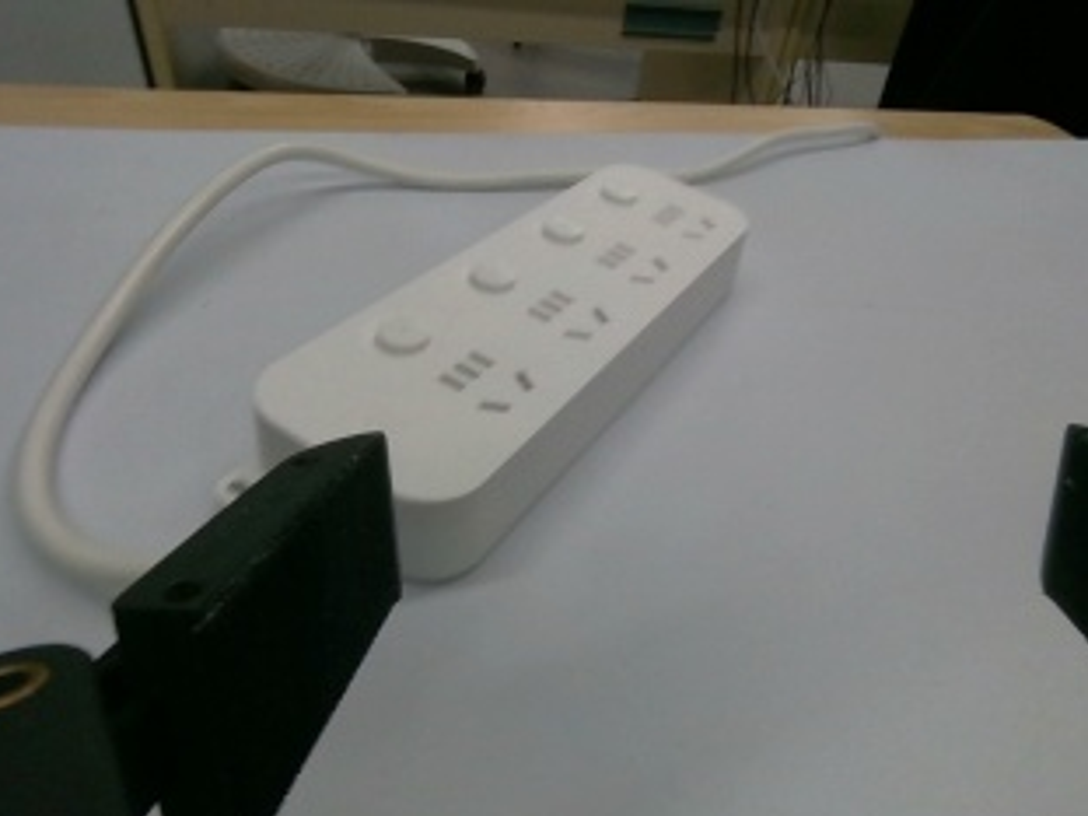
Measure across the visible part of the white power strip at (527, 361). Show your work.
True span ≈ 7.3 cm
Edges: (431, 271), (599, 429)
Span in the image = sqrt((599 - 431)^2 + (429 - 271)^2) = 231 px
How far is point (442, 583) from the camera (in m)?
0.196
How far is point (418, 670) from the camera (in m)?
0.178
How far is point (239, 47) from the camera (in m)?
1.646
